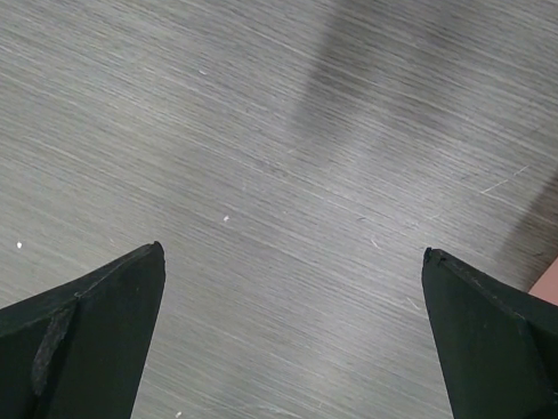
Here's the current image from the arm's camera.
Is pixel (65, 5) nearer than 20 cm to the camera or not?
Nope
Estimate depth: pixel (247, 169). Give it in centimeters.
It's 27.2 cm away.
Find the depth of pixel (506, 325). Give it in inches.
Somewhere near 3.4 in.
